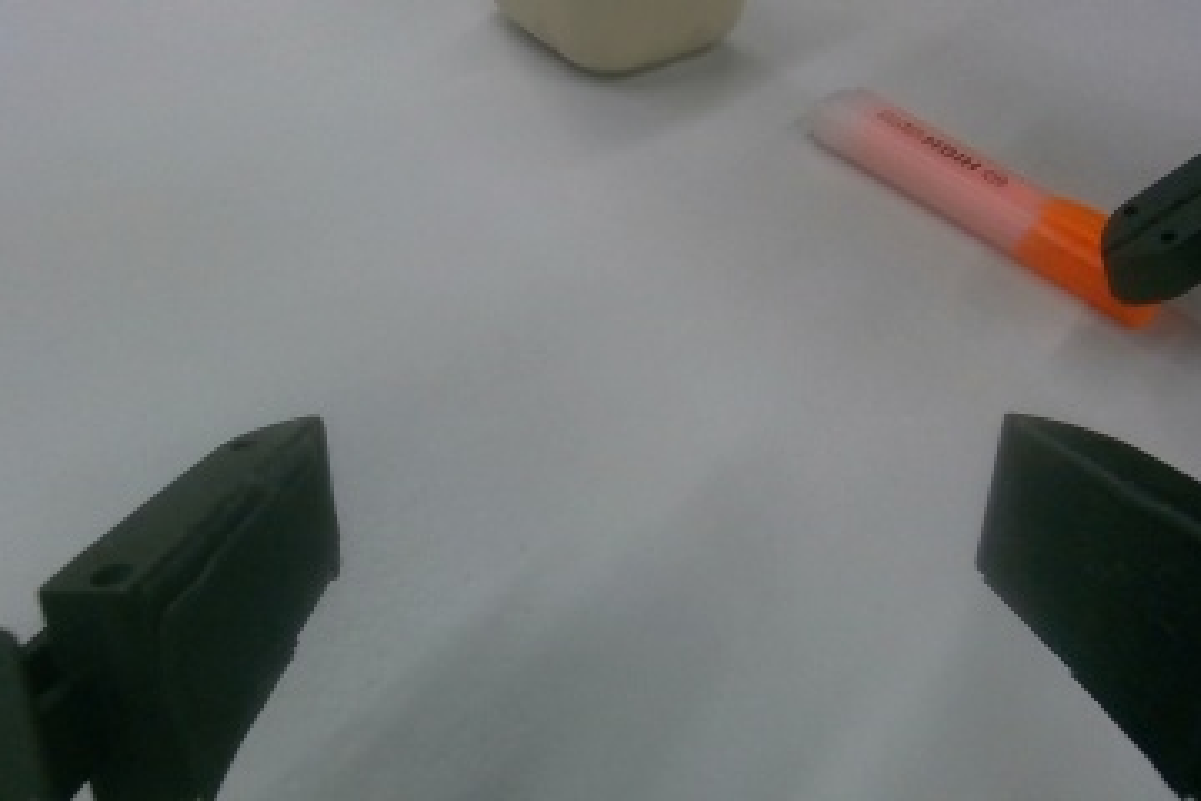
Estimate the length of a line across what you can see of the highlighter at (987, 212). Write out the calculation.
Physical size ~ 2.1 cm
Edge pixels: (974, 235), (1010, 174)
Size in the image = sqrt((1010 - 974)**2 + (235 - 174)**2) = 71 px
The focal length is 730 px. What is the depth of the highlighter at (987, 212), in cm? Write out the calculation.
Distance from the camera = focal length * physical size / size in the image = 730 * 2.1 / 71 = 21.6 cm
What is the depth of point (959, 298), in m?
0.20
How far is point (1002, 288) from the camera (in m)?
0.21
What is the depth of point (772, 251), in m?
0.21
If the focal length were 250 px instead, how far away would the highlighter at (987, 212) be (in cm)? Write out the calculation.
Distance from the camera = focal length * physical size / size in the image = 250 * 2.1 / 71 = 7.4 cm
